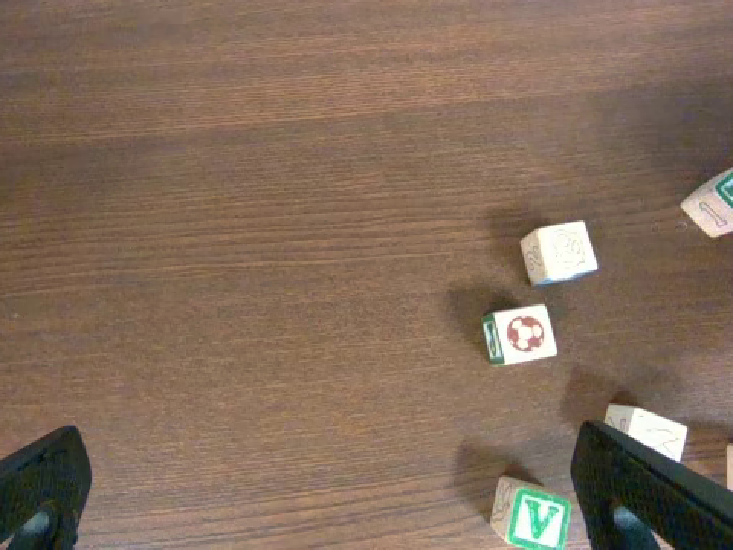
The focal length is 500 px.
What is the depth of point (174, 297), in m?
0.32
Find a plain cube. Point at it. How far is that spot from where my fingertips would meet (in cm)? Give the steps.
Where the fingertips would meet: at (329, 452), depth ≈ 9.5 cm
Plain cube: at (558, 252), depth ≈ 29.0 cm
Forward = object depth − fingertip depth = 29.0 − 9.5 = 19.5 cm
Right of the fingertips ≈ 13.2 cm
Down from the fingertips ≈ -4.8 cm
Distance = √(forward² + right² + down²) = √(19.5² + 13.2² + (-4.8)²) = 24.0 cm
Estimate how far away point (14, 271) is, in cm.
32.9
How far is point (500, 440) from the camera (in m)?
0.30
